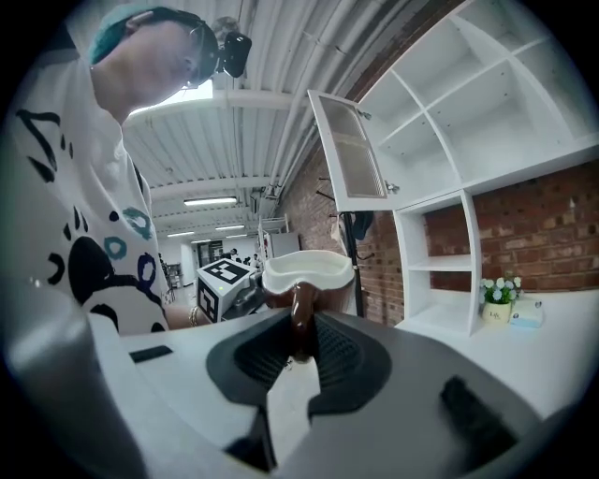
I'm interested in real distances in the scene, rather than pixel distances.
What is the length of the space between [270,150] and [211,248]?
383.3 centimetres

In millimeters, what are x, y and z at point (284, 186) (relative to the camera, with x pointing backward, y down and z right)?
(-2978, -1136, -365)

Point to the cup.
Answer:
(305, 274)

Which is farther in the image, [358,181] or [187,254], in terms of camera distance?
[187,254]

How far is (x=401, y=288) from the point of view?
2.791 ft

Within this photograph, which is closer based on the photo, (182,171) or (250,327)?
(250,327)

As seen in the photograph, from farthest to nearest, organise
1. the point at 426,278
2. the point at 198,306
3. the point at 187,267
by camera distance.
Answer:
the point at 187,267
the point at 426,278
the point at 198,306

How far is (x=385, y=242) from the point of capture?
3.175 ft

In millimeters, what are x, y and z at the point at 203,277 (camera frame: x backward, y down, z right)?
(-157, 50, -125)

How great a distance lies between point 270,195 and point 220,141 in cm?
168.4

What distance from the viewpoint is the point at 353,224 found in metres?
0.926

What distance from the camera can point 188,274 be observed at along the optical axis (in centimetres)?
409.2

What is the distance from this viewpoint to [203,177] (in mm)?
2578

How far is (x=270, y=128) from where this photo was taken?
175.9 cm

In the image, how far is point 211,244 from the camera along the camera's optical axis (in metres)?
4.402

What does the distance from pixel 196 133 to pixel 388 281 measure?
2.877 metres

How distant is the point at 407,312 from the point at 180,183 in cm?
405.6

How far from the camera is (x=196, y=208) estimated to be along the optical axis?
361.0 centimetres
